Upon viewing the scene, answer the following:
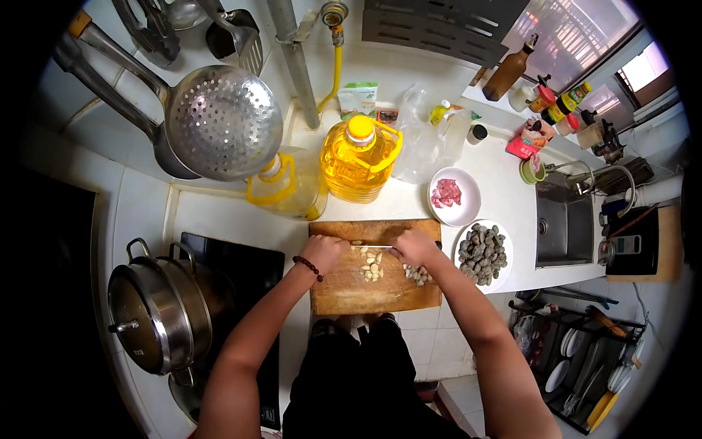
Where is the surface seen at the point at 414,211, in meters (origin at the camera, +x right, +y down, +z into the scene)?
(0.178, -0.009, 0.673)

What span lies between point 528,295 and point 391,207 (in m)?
1.543

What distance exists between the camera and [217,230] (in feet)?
2.110

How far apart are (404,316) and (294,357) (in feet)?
3.225

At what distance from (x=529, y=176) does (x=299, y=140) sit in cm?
86.2

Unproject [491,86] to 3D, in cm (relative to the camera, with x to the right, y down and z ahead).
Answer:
(42.3, -40.2, 52.6)

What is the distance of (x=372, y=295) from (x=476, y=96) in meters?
0.702

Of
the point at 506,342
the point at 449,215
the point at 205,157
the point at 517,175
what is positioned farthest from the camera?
the point at 517,175

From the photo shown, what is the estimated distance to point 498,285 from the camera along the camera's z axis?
626mm

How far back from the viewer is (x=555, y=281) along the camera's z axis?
2.056 ft

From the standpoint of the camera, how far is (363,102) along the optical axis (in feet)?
2.031

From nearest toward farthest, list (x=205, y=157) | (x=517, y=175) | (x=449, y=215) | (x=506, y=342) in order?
(x=205, y=157)
(x=506, y=342)
(x=449, y=215)
(x=517, y=175)

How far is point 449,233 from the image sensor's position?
25.87 inches

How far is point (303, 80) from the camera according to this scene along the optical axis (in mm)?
461

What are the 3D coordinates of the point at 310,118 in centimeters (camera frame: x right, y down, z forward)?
(-14.0, -29.5, 63.5)

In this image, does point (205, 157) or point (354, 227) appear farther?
point (354, 227)

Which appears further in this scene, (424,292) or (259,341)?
(424,292)

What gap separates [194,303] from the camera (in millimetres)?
356

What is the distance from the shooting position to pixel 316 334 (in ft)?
2.334

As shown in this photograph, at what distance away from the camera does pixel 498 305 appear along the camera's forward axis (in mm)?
1359

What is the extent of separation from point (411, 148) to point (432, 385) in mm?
1652

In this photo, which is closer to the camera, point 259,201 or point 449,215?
point 259,201

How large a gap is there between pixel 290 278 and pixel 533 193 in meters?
0.904
